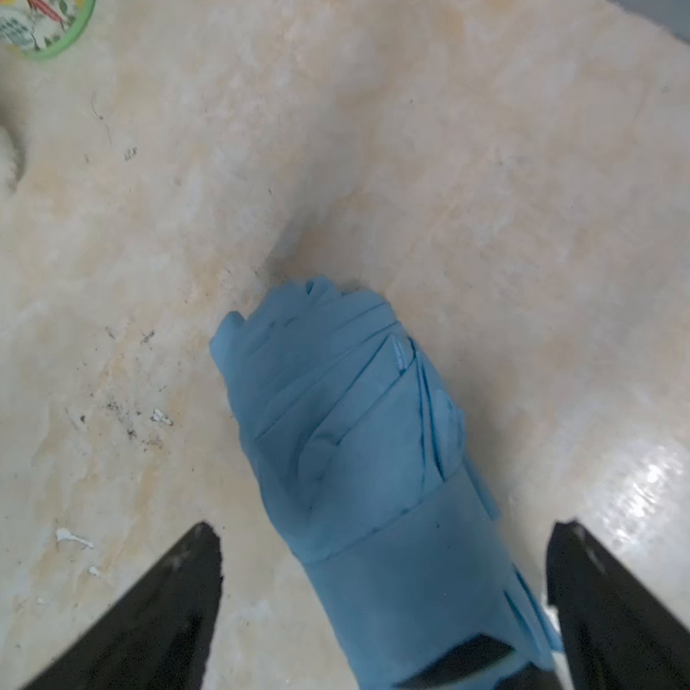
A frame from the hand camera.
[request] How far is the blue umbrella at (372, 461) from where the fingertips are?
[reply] 0.9 inches
